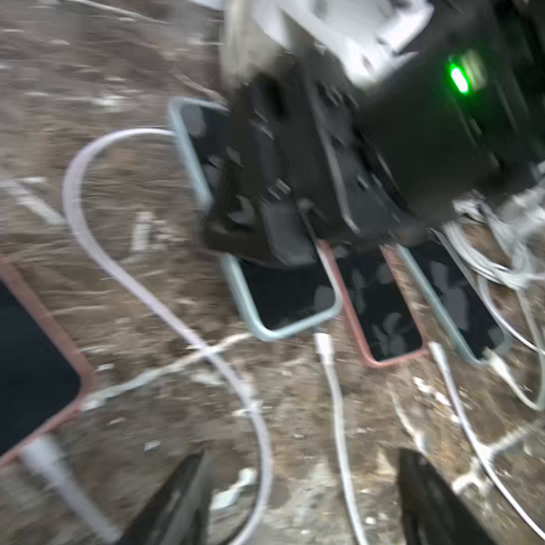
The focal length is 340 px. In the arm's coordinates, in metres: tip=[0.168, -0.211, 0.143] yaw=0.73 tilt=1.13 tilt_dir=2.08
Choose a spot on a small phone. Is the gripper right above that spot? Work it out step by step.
Small phone: pixel (383, 323)
Where the gripper would land: (208, 499)
Gap right in the picture: about 0.137 m
Gap up in the picture: about 0.130 m
Picture right, in the arm's axes = (cos(yaw), sin(yaw)) = (cos(0.73), sin(0.73)) = (0.745, 0.667)
Picture up, in the arm's axes = (-sin(yaw), cos(yaw)) = (-0.667, 0.745)
Move = gap right * picture right + gap up * picture up = 0.137 * (0.745, 0.667) + 0.130 * (-0.667, 0.745) = (0.015, 0.188) m
Goal = tip + move = (0.168, -0.211) + (0.015, 0.188) = (0.183, -0.023) m
Length of the move = sqrt(0.015^2 + 0.188^2) = 0.189 m
Lined up (within 0.02 m)? 0.189 >= 0.02, so no
